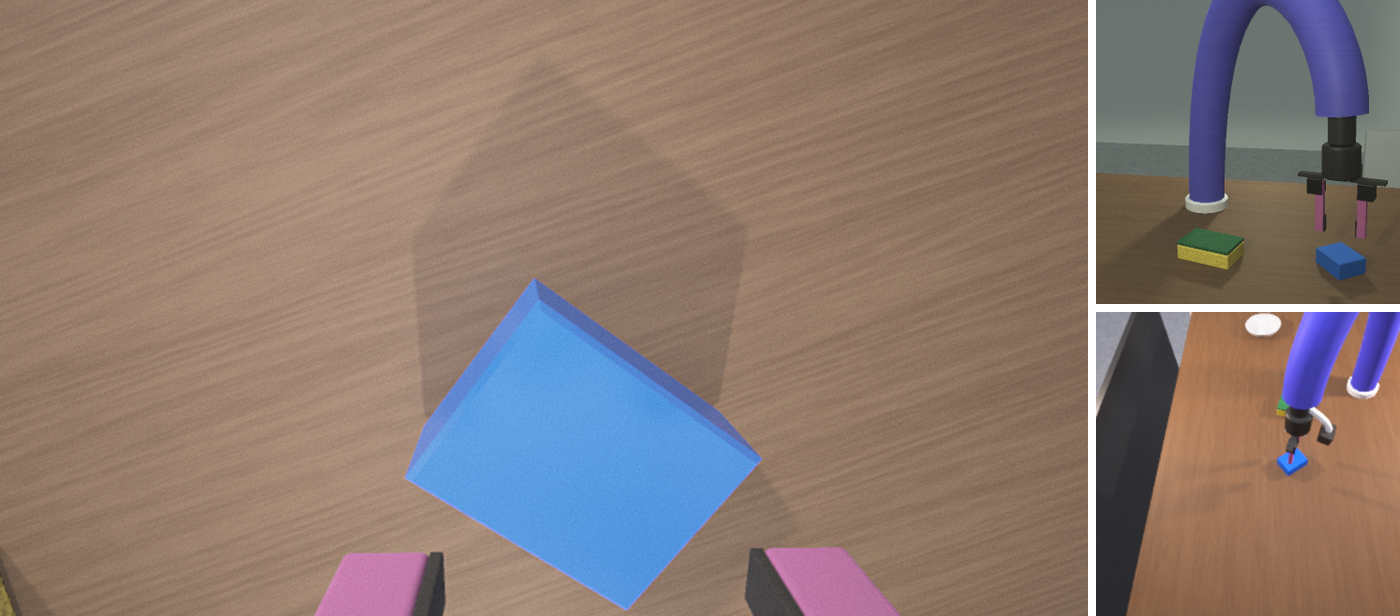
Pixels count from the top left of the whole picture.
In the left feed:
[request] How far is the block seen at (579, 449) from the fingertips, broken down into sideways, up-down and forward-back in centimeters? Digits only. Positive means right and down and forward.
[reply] [0, 0, 3]
